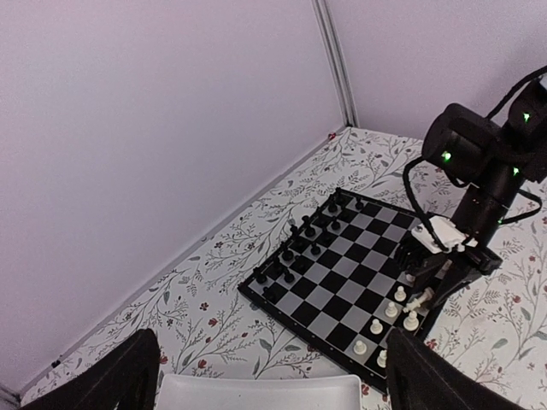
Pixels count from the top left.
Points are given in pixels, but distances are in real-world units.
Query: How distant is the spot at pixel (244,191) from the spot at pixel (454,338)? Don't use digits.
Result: twenty-one inches
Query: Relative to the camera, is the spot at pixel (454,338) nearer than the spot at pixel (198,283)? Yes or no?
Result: yes
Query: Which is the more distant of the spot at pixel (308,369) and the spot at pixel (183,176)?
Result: the spot at pixel (183,176)
